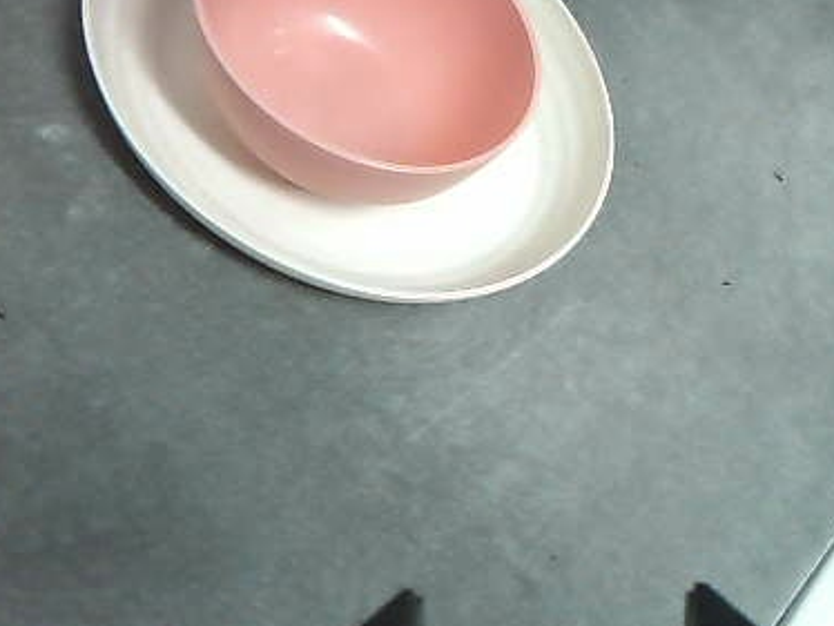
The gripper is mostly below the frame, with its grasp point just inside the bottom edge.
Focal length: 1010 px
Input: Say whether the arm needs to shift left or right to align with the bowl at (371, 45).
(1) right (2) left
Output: 2
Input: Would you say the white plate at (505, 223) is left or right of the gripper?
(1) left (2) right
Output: 1
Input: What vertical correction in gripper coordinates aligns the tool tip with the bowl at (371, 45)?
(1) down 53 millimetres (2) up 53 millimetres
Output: 2
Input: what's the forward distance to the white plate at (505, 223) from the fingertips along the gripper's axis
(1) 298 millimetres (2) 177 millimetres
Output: 1
